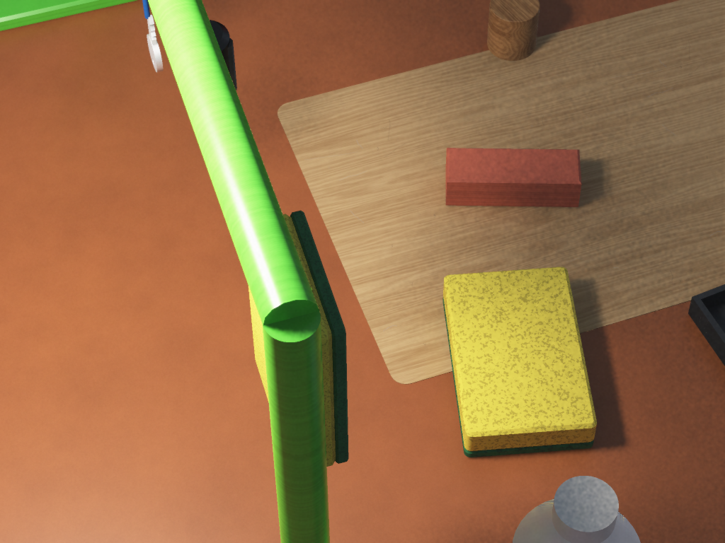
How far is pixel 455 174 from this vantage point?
113.5 centimetres

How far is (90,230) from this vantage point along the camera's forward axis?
1144 mm

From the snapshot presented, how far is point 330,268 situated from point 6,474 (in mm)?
235

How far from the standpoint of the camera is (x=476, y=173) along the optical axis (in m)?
1.14

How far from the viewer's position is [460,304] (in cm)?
107.5

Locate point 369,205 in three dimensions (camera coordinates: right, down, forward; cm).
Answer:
(0.5, -4.2, 115.4)

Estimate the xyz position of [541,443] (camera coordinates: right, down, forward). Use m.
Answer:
(0.102, 0.098, 1.034)

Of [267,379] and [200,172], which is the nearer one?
[267,379]

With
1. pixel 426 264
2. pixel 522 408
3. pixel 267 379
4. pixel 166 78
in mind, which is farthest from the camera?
pixel 166 78

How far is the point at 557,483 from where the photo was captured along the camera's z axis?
3.380 ft

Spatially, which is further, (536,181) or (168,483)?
(536,181)

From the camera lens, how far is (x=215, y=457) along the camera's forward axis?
1042mm

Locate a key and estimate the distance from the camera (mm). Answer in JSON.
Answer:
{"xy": [153, 46], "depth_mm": 1000}

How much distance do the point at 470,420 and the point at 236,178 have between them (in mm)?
307

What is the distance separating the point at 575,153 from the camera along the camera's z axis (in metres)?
1.15

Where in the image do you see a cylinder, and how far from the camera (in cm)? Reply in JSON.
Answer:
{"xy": [512, 28], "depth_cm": 120.5}

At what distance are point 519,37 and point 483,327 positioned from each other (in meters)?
0.24

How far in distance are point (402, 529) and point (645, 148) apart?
1.059 feet

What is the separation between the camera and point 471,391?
103.8cm
